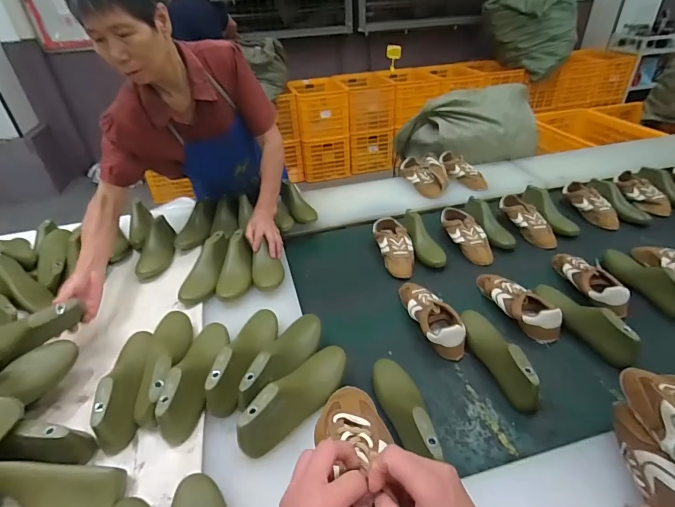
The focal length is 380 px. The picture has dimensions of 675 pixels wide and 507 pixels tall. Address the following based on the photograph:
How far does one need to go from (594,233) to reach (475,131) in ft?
2.064

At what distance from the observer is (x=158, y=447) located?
652mm

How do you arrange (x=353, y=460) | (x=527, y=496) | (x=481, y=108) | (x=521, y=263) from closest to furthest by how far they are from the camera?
(x=353, y=460) → (x=527, y=496) → (x=521, y=263) → (x=481, y=108)

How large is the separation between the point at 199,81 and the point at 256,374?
72.3 cm

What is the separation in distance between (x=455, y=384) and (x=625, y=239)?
2.941 feet

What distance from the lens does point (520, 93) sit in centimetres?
162.8

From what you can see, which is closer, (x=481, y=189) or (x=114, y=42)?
(x=114, y=42)

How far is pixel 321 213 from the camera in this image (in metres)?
1.290

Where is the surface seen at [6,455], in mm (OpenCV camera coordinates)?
(-504, 307, 577)

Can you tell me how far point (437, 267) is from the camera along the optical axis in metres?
1.073

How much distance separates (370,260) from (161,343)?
0.612 metres

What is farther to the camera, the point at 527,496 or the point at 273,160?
the point at 273,160

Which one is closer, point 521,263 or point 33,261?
point 33,261

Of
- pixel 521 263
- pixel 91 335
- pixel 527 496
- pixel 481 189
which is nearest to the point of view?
pixel 527 496

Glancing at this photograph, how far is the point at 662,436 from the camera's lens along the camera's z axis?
53.5cm

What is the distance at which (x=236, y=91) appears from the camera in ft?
3.375

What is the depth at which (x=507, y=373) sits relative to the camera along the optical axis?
74.2 cm

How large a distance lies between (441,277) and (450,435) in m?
0.476

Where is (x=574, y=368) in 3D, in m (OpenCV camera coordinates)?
(0.507, 0.244, 0.809)

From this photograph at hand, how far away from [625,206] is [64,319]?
1.640m

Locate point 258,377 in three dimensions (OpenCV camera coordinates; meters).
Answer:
(-0.140, 0.221, 0.674)

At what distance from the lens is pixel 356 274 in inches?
43.30

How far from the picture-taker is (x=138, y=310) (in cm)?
95.8
